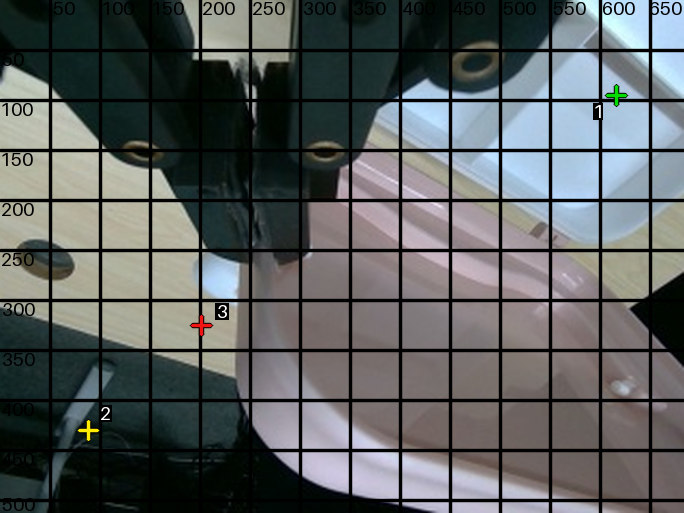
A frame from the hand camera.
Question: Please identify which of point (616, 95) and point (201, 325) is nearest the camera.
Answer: Point (616, 95).

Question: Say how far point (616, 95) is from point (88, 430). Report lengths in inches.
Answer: 75.1 inches.

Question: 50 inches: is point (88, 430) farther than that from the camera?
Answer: Yes.

